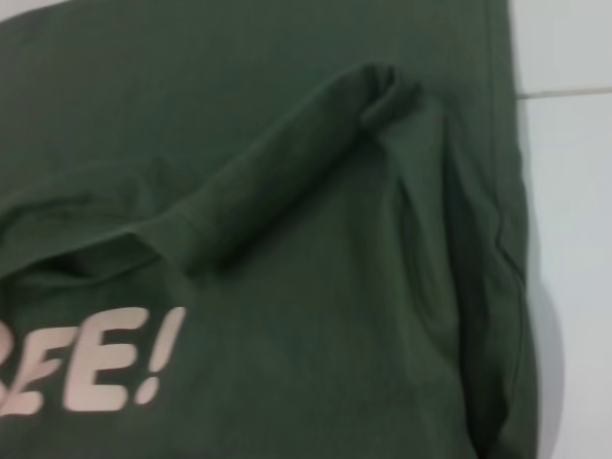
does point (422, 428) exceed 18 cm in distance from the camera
Yes
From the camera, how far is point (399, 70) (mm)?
I'd estimate 354 mm.
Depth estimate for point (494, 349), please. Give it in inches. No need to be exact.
10 in or so.
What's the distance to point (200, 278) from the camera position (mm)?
Approximately 332 mm.
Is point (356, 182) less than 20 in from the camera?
Yes
